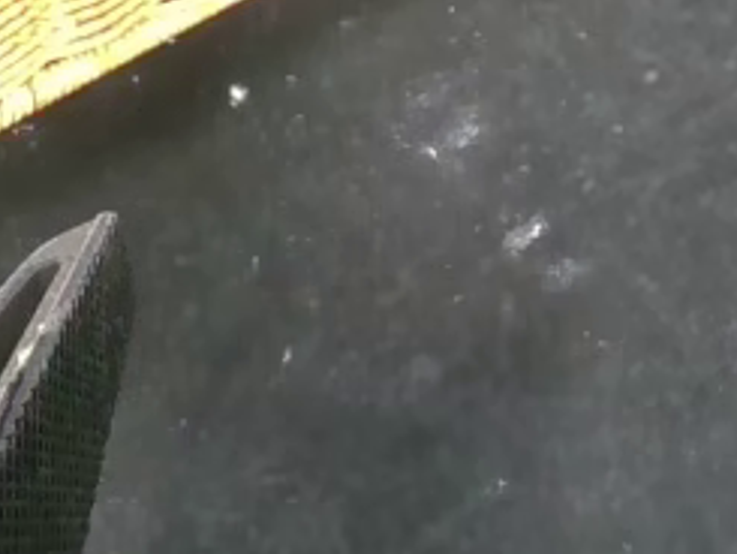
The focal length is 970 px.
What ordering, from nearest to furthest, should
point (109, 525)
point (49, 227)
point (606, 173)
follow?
point (109, 525) < point (49, 227) < point (606, 173)

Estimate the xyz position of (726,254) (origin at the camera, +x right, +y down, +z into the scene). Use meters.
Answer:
(0.099, -0.006, 0.263)

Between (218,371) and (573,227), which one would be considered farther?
(573,227)

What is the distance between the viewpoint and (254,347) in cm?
24.3

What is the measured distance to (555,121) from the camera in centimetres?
27.6

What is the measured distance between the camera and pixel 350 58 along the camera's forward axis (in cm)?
27.9

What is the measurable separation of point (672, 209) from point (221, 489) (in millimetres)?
143

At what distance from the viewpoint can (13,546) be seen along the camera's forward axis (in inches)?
3.49

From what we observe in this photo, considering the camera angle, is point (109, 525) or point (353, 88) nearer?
point (109, 525)

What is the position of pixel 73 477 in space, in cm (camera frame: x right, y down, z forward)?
(-3.1, 2.1, 10.4)

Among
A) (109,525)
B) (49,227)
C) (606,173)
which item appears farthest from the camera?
(606,173)

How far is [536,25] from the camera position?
290 millimetres

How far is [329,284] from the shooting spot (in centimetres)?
25.1

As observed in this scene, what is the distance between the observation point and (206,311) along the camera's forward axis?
0.245 metres

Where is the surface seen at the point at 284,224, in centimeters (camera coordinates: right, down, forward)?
(-2.2, -1.4, 25.6)

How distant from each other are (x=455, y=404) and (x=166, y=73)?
12.1 centimetres

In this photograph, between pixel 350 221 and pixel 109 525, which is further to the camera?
pixel 350 221

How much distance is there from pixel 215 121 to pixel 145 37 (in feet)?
0.100

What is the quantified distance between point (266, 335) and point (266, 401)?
17 mm

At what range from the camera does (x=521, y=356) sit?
247 mm

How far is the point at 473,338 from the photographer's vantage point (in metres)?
0.248

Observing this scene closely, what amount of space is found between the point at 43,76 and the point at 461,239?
0.384 feet

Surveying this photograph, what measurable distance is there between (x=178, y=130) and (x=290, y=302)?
58 mm
